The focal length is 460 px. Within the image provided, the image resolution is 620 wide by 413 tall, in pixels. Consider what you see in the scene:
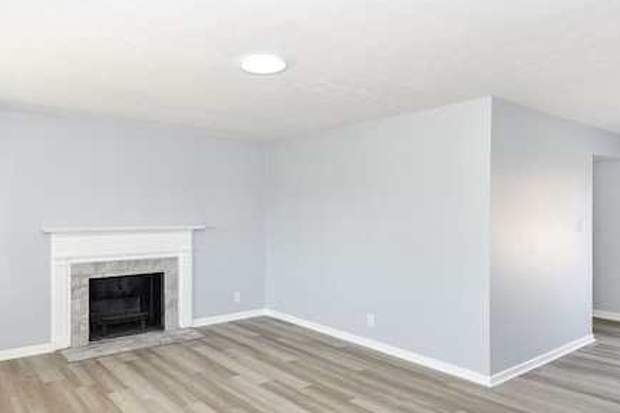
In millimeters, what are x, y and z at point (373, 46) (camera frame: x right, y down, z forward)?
(354, -913, 2657)

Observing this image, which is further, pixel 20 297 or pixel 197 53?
pixel 20 297

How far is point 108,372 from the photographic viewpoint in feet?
12.8

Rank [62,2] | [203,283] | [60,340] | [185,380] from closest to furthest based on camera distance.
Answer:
[62,2] < [185,380] < [60,340] < [203,283]

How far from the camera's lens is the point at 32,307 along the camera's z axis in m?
4.32

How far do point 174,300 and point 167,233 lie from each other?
0.81 metres

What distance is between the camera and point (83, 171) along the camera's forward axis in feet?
15.3

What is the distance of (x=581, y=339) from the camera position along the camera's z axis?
5.04m

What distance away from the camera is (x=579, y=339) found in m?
5.00

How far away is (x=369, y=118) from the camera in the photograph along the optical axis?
4.68 m

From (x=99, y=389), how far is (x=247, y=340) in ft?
5.79

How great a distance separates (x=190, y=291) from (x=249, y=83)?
300cm

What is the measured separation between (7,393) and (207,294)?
252 cm

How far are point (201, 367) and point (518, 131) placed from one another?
3502mm

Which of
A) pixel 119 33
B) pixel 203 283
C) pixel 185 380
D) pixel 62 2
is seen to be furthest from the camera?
pixel 203 283

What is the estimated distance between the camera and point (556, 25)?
2409mm

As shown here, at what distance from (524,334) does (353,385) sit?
5.36 feet

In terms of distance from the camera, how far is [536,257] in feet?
14.3

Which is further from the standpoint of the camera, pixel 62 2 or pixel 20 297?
pixel 20 297

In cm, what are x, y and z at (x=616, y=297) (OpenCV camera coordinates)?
(395, 118, 631)

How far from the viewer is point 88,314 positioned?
15.3 ft

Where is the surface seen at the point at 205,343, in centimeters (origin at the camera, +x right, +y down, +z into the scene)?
(-113, 147, 485)

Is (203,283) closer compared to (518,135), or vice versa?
(518,135)
